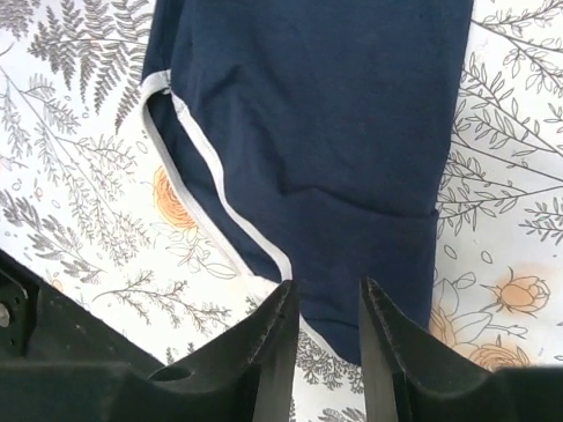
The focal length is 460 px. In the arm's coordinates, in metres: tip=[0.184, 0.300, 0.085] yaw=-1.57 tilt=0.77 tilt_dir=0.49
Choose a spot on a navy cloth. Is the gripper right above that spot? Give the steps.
Navy cloth: pixel (312, 60)
Where the gripper would land: (380, 253)
Error right in the picture: about -0.031 m
Error up in the picture: about 0.081 m
Picture right, in the arm's axes = (cos(yaw), sin(yaw)) = (cos(-1.57), sin(-1.57)) = (0.001, -1.000)
Picture up, in the arm's axes = (-sin(yaw), cos(yaw)) = (1.000, 0.001)
Move = error right * picture right + error up * picture up = -0.031 * (0.001, -1.000) + 0.081 * (1.000, 0.001) = (0.081, 0.031) m
New position = tip + move = (0.184, 0.300) + (0.081, 0.031) = (0.265, 0.331) m
Length of the move = sqrt(0.081^2 + 0.031^2) = 0.087 m
Lined up (within 0.02 m)? 0.087 >= 0.02, so no
